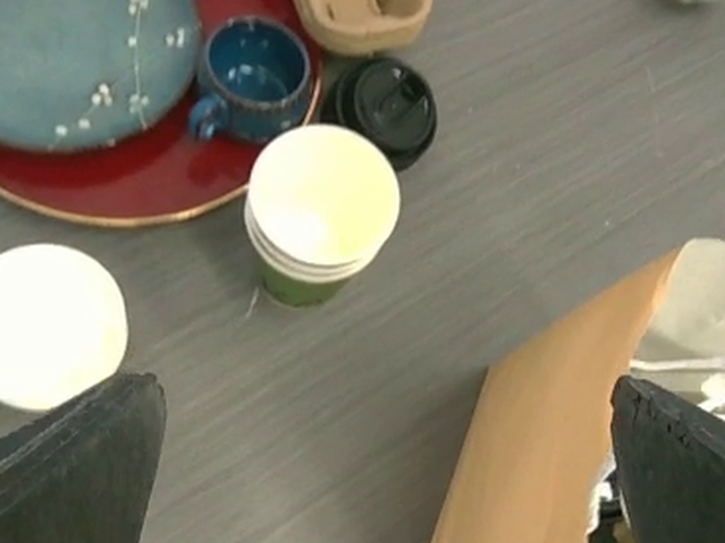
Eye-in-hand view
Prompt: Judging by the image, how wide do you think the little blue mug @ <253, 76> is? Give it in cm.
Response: 8.3

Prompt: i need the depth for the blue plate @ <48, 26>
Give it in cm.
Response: 58.8

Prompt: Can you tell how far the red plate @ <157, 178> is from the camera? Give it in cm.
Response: 57.6

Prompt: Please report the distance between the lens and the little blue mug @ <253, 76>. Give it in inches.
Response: 23.8

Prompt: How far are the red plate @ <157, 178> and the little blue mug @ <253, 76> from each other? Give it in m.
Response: 0.111

